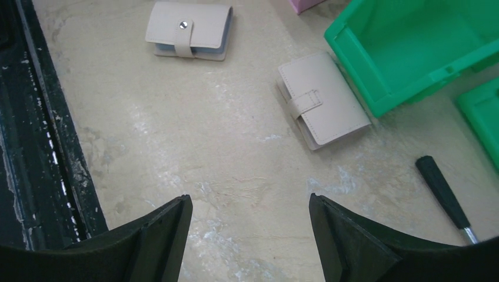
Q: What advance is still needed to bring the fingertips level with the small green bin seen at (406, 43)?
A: About 23.7 cm.
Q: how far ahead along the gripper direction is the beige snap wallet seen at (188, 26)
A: About 26.1 cm.
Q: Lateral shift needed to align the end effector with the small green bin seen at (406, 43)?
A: Right 19.9 cm.
